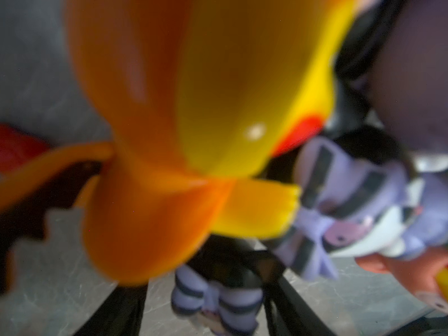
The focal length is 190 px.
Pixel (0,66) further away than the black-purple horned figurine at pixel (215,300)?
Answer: nope
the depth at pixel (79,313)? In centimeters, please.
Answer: 12.9 cm
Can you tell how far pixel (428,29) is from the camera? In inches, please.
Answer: 1.2 in
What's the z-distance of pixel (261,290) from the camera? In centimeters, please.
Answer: 6.7 cm
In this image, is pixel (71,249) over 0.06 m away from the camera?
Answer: yep
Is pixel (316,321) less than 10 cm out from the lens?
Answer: yep
